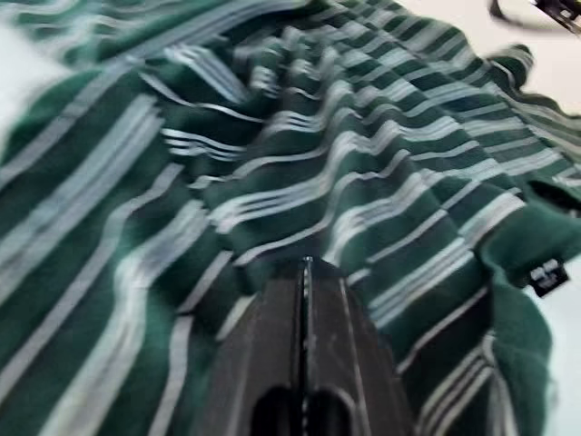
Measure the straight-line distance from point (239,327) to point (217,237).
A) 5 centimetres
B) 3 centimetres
A
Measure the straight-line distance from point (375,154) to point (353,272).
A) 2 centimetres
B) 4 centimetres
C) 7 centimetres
C
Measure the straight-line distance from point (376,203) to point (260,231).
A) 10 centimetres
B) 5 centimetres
B
